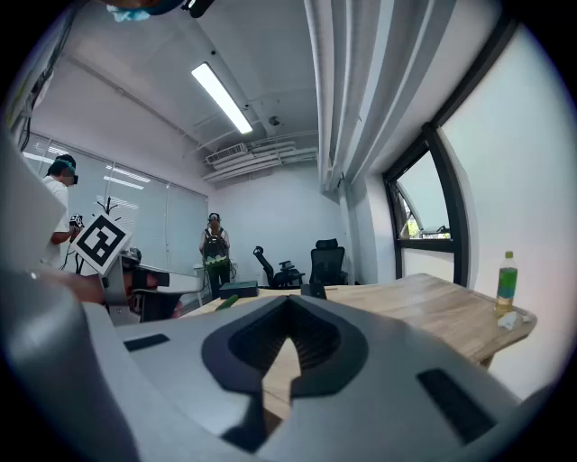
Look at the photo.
The surface at [324, 284] is at a depth of one hundred seventy centimetres.
The distance between the lens and the surface at [349, 194] is two hundred twenty-one centimetres.
Measured from the camera, the surface at [394, 309] is forty-one centimetres away.
